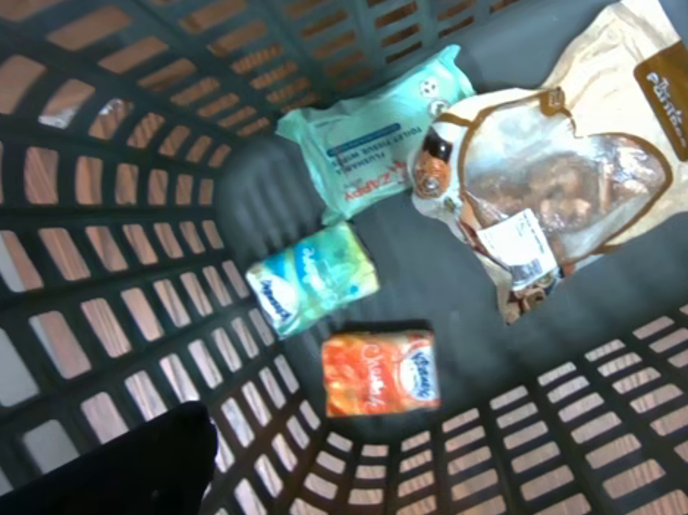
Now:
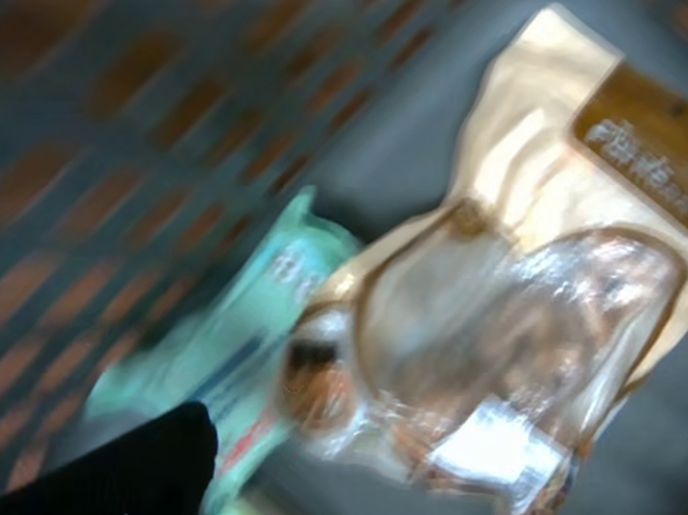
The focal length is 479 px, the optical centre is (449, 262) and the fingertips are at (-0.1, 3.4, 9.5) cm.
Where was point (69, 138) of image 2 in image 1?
out of view
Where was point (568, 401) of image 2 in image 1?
[571, 233]
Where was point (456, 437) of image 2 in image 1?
[500, 226]
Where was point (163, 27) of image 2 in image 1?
out of view
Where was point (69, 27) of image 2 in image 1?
out of view
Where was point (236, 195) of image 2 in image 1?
[429, 25]
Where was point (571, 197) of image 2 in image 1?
[620, 110]
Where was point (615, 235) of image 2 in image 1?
[637, 143]
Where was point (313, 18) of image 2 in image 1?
out of view
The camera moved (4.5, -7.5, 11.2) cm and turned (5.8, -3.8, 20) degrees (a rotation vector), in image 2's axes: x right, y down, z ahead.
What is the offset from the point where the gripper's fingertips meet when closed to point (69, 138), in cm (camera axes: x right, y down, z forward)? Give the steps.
Match in image 1: out of view, so can't triangulate
Depth ≈ 11.1 cm
Right of the camera ≈ -9.0 cm
Down from the camera ≈ -2.9 cm
Offset = (right, down, depth) - fingertips = (-9.0, -2.9, 11.1) - (-0.1, 3.4, 9.5) = (-8.9, -6.3, 1.6) cm
Is that point where the fingertips would close? no
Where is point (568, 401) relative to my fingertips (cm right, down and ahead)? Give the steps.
Match in image 1: (571, 233)
Lens distortion: small
Without the rotation = (571, 233) rotated by (-5.8, 3.8, -20) degrees = (595, 234)
Shift in y = 234 - 401 = -167 px
Pixels from centre = 234 - 262 = -28 px
Depth = (focal length × move down - pixels from centre × move ahead) / shift = (479 × (-7.5) - (-28) × 11.2) / (-167) = (-3592.5 - (-313.6)) / (-167) = -3278.9 / (-167) = 19.6 cm
Right of the camera = (x - centre x) × depth / focal length = (568 - 449) × 19.6 / 479 = 4.9 cm
Down from the camera = (y - centre y) × depth / focal length = (401 - 262) × 19.6 / 479 = 5.7 cm
Offset = (right, down, depth) - fingertips = (4.9, 5.7, 19.6) - (-0.1, 3.4, 9.5) = (5.0, 2.3, 10.1) cm
Is that point where the fingertips would close? no
